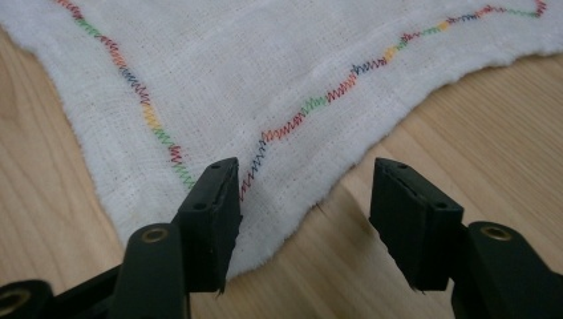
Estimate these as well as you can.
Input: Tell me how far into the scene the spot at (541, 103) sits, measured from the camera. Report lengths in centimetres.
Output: 14
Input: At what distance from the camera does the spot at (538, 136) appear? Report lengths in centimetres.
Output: 13
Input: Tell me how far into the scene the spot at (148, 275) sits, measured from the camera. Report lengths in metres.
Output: 0.05
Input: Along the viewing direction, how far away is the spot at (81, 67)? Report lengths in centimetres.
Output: 12
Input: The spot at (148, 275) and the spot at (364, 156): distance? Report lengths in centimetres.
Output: 10
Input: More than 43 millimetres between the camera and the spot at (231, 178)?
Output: Yes.
